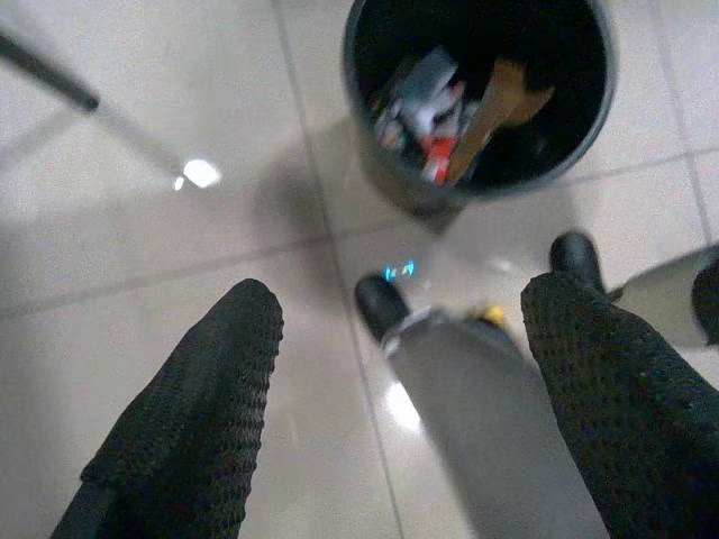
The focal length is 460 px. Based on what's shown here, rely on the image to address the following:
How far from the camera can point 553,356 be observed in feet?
0.289

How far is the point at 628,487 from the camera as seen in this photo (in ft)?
0.209

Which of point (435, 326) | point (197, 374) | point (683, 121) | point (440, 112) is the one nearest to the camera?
point (197, 374)

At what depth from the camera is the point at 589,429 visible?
0.239 ft

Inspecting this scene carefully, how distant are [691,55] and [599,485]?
84.1cm

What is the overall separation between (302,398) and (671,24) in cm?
77.5

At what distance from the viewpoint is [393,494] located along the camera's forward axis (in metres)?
0.638

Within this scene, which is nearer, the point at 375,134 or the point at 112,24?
the point at 375,134

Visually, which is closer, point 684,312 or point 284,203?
point 684,312

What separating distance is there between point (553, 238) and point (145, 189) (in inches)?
22.83

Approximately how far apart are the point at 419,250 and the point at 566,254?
0.210m

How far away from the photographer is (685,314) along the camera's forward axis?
1.308ft

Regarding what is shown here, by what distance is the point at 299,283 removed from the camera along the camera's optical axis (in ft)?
2.077

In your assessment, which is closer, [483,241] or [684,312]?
[684,312]

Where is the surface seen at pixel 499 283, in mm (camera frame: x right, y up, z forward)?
(194, -23, 650)

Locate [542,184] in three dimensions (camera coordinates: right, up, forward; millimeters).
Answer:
(164, 76, 417)

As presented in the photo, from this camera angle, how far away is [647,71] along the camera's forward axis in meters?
0.676

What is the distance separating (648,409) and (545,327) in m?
0.034

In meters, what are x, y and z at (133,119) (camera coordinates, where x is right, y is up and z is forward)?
(-0.317, 0.203, 0.619)

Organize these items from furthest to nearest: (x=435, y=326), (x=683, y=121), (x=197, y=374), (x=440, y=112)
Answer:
(x=683, y=121)
(x=440, y=112)
(x=435, y=326)
(x=197, y=374)

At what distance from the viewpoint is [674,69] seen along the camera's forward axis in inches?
26.74

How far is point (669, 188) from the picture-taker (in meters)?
0.675

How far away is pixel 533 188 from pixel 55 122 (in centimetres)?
61.9
